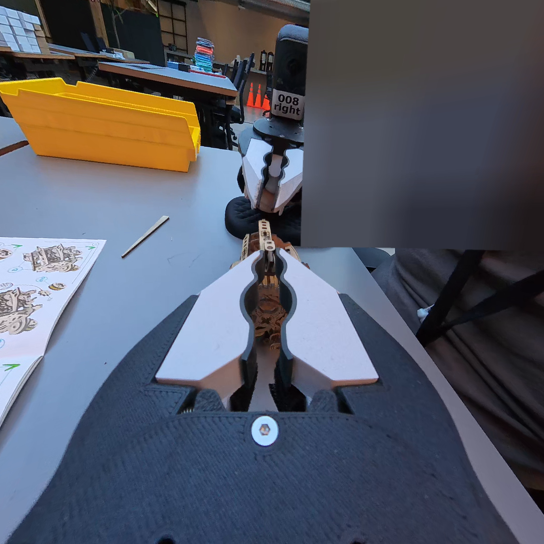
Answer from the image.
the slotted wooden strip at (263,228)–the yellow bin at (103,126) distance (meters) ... 0.43
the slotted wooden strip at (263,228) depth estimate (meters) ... 0.18
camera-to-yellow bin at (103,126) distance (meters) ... 0.40
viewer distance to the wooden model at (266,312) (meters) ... 0.17
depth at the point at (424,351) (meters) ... 0.23
